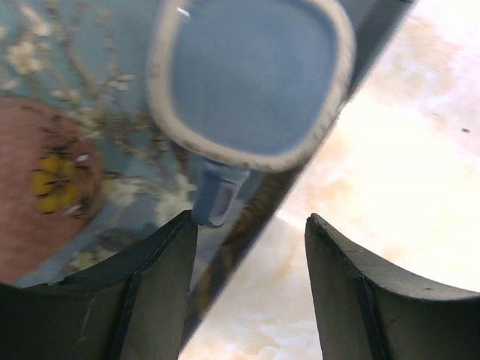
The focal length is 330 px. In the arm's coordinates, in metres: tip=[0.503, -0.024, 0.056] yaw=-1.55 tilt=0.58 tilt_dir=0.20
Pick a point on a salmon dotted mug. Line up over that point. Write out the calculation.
Salmon dotted mug: at (14, 166)
Spot straight below the gripper: (253, 202)
Gap right in the image: about -0.084 m
Gap up in the image: about 0.032 m
Image right, in the arm's axes = (cos(yaw), sin(yaw)) = (cos(-1.55), sin(-1.55)) = (0.021, -1.000)
Image up, in the arm's axes = (-sin(yaw), cos(yaw)) = (1.000, 0.021)
Move = gap right * image right + gap up * image up = -0.084 * (0.021, -1.000) + 0.032 * (1.000, 0.021) = (0.030, 0.085) m
Target = tip + move = (0.503, -0.024) + (0.030, 0.085) = (0.533, 0.061) m
Length of the move = sqrt(0.030^2 + 0.085^2) = 0.090 m
Lined up before moving (within 0.02 m)? 0.090 >= 0.02, so no
